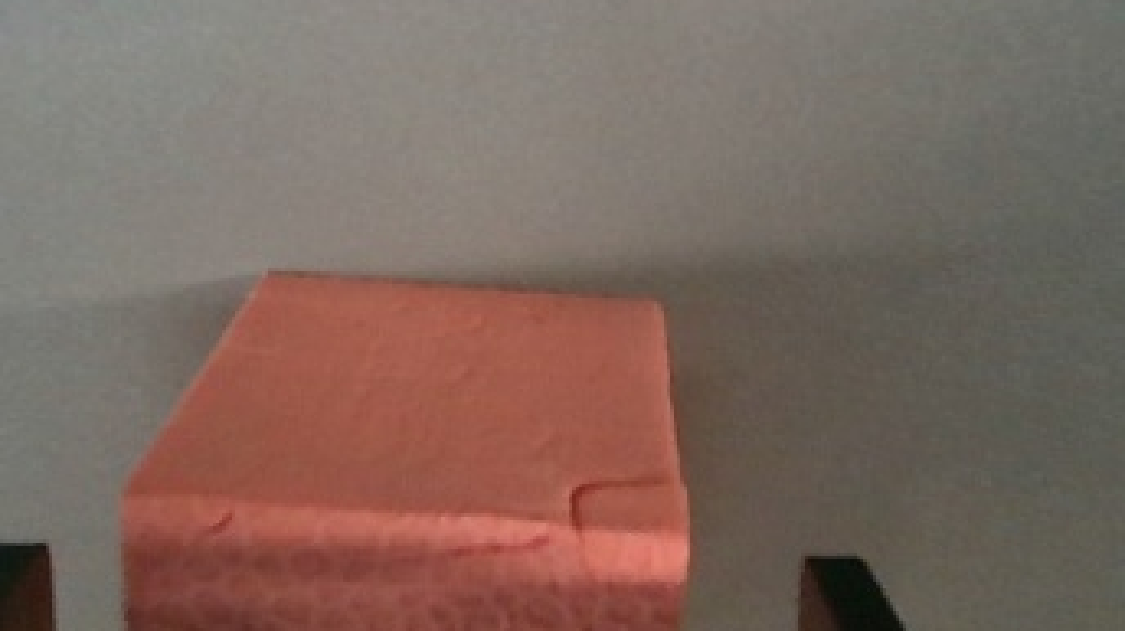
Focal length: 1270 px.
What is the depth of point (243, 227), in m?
0.19
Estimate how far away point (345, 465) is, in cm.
14.0
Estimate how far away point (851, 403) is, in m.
0.19
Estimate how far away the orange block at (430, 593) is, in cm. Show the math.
Actual size ≈ 5.8 cm
Opposite edges: (125, 593), (681, 593)
Size in the image = 681 - 125 = 556 px
Depth = focal length · actual size / size in the image = 1270 · 5.8 / 556 = 13.2 cm
